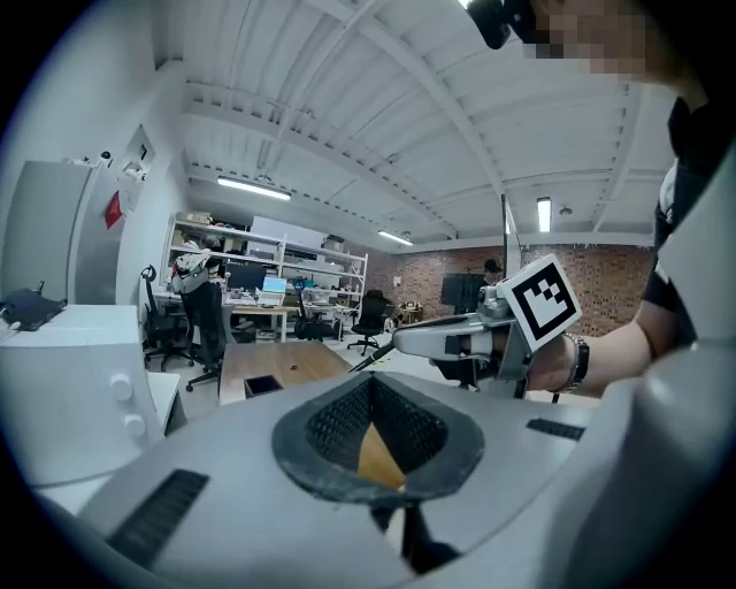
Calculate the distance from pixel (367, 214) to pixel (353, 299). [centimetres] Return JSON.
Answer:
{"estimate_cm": 225.0}
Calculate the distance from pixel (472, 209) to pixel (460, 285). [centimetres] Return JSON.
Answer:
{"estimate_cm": 160.4}
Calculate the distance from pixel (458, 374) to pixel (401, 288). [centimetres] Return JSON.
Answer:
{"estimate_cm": 547.5}
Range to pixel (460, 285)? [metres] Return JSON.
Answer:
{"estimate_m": 3.498}
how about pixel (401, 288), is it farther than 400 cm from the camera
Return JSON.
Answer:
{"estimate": true}
